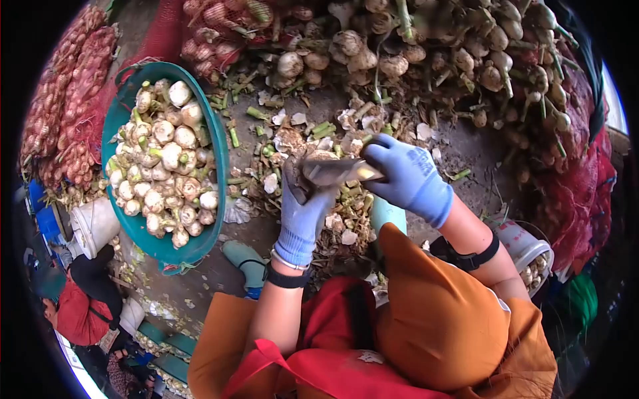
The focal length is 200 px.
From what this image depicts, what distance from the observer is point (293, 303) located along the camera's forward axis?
0.285m

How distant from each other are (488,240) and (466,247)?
0.136ft

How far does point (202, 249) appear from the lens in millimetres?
411

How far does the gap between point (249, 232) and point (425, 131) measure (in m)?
0.567

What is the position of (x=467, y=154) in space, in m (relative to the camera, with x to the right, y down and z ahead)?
(0.396, -0.131, 0.460)

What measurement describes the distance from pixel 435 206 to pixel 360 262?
30.9cm

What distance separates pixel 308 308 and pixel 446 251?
0.329 m

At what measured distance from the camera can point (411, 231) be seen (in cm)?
54.2

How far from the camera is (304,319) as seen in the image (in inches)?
15.70

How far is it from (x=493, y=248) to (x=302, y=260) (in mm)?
290

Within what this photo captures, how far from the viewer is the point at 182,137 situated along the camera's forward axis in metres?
0.324

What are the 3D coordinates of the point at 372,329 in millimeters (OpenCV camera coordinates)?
(79, 218, 292)

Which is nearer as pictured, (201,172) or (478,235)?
(478,235)

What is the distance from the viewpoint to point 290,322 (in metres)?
0.278

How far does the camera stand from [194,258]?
41.7cm

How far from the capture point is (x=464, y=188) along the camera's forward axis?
489mm

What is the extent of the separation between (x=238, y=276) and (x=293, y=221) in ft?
1.842

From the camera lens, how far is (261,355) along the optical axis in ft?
0.575

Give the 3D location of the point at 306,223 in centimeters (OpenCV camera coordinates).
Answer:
(-2.4, 2.7, 25.3)
